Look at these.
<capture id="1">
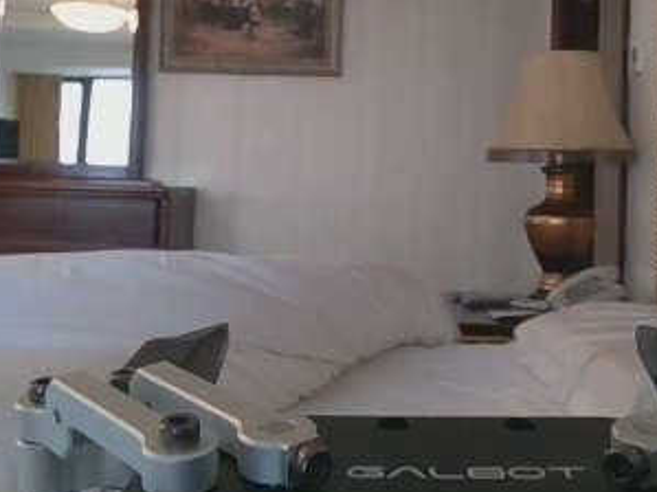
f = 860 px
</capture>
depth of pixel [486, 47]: 3.66 m
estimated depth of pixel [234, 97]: 3.73 m
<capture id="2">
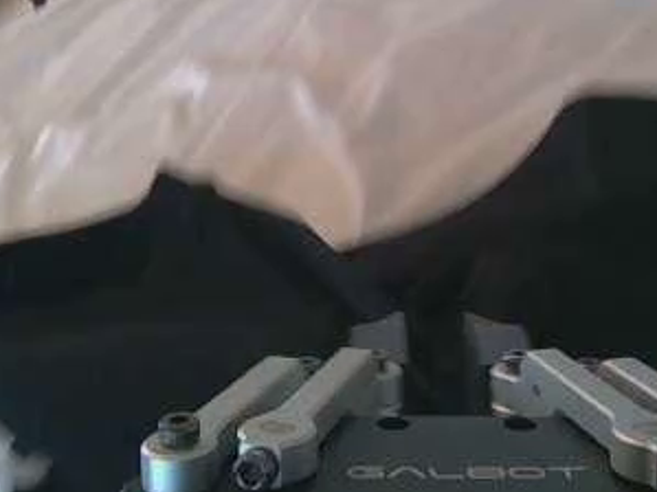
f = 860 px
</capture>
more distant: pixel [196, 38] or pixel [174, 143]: pixel [196, 38]
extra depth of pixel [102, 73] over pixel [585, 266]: 0.42 m
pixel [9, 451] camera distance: 0.32 m
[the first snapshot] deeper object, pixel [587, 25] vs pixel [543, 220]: pixel [587, 25]
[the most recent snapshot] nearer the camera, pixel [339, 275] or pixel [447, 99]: pixel [339, 275]
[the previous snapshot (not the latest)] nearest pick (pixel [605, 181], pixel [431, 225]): pixel [605, 181]
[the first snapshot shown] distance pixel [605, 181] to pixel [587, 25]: 1.02 m
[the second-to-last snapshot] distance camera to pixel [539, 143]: 2.31 m
